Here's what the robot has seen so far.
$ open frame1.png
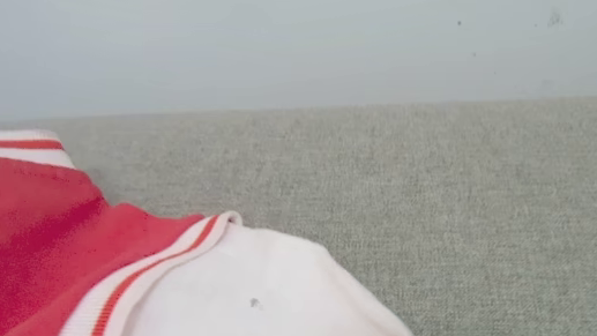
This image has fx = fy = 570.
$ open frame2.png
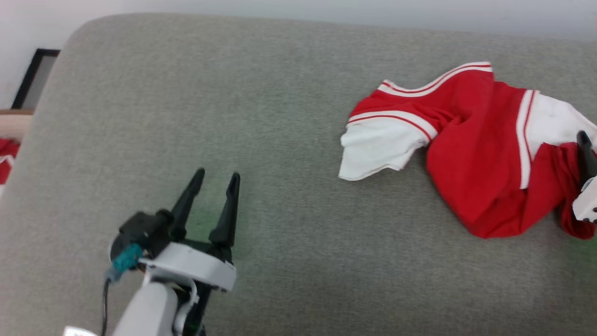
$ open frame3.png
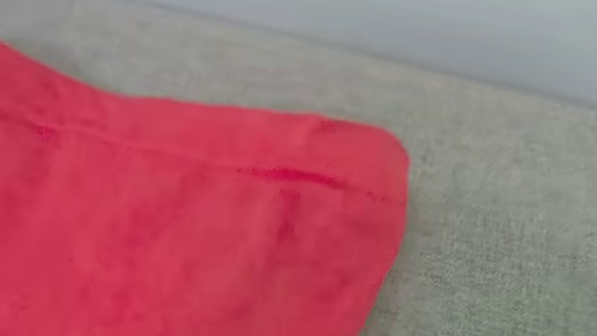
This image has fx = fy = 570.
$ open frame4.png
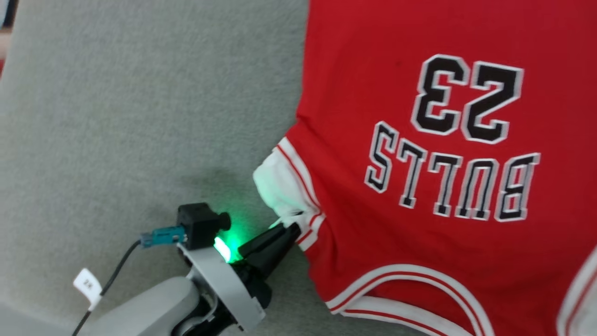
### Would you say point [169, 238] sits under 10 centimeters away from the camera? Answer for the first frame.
nope

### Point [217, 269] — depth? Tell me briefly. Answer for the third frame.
Depth: 15.3 centimeters.

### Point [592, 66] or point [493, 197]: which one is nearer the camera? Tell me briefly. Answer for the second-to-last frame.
Pretty sure it's point [493, 197].

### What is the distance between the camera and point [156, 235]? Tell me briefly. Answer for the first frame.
Looks like 19.3 centimeters.

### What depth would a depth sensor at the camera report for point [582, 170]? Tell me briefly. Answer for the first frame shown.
The camera is 21.2 centimeters from point [582, 170].

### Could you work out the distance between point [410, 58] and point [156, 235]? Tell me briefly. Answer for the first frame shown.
I get 26.9 centimeters.

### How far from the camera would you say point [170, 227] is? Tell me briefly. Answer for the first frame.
Maybe 19.7 centimeters.

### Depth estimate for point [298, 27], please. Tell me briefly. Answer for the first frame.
Point [298, 27] sits about 40.6 centimeters away.

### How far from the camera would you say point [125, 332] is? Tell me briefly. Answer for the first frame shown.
It's roughly 15.3 centimeters from the lens.

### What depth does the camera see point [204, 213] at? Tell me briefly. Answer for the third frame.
Close to 16.2 centimeters.

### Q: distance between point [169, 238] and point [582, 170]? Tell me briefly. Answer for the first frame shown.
Just about 15.3 centimeters.

